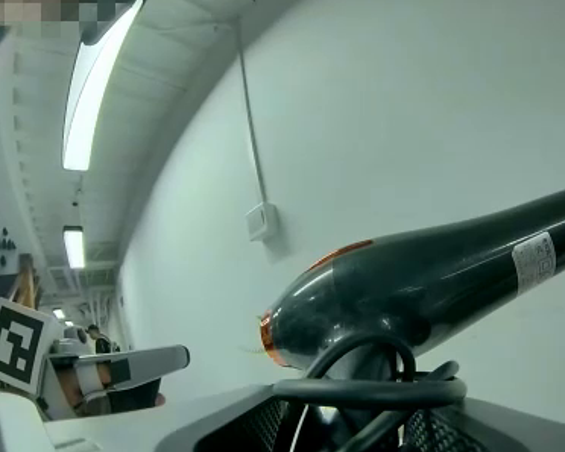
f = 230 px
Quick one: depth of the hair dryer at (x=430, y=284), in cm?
9.4
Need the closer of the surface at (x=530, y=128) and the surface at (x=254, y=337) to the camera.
surface at (x=530, y=128)
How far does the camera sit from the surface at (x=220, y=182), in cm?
92.9
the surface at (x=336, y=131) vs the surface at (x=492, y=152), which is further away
surface at (x=336, y=131)
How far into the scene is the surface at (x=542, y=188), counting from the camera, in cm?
21.7
